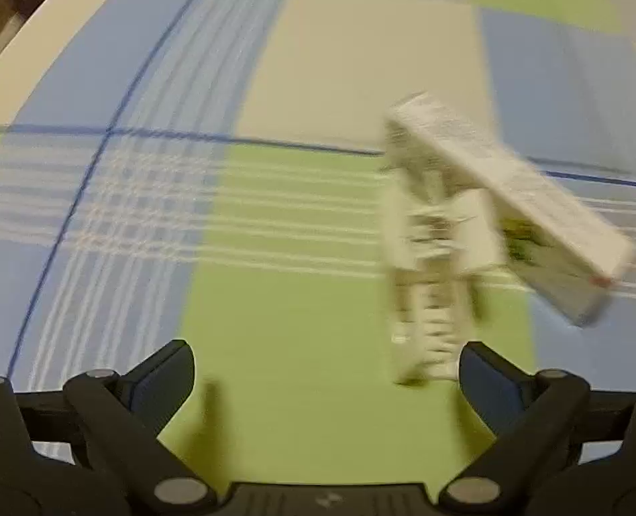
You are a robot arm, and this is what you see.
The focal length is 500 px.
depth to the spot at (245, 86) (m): 0.28
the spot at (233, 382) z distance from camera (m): 0.19
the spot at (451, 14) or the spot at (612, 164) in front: spot at (612, 164)
